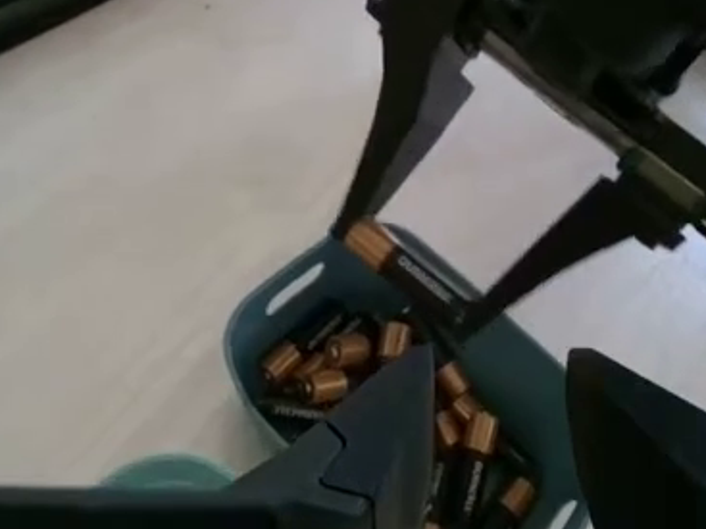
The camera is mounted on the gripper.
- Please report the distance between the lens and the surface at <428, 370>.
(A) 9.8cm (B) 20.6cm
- A
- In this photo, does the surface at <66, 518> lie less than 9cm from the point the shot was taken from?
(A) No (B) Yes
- B
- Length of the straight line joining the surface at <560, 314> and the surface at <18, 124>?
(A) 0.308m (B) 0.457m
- A
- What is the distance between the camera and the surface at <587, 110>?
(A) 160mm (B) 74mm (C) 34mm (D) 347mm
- A
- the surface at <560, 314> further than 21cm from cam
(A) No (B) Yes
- B
